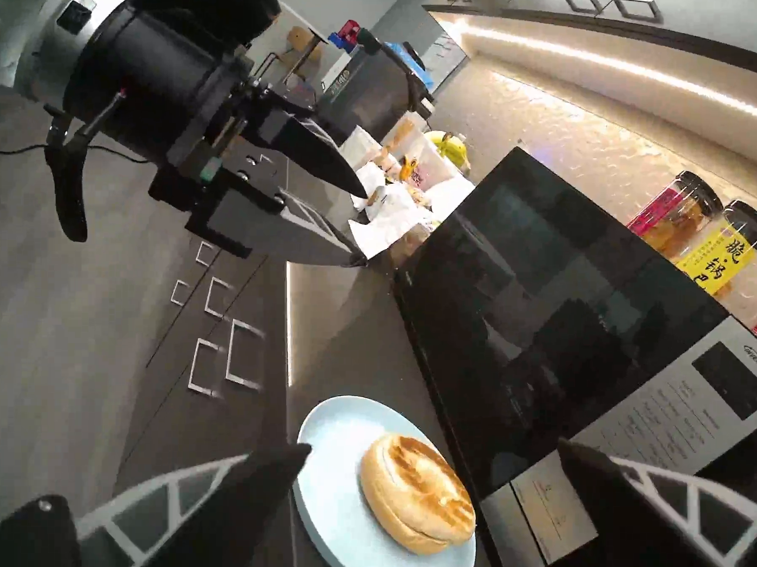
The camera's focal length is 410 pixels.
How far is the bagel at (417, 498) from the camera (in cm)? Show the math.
Real size ≈ 10.1 cm
Edge pixels: (376, 438), (449, 545)
Size in the image = sqrt((449 - 376)^2 + (545 - 438)^2) = 130 px
Depth = focal length * real size / size in the image = 410 * 10.1 / 130 = 31.9 cm
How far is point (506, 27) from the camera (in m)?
1.18
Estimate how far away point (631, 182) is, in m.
0.93
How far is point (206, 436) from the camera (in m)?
0.47
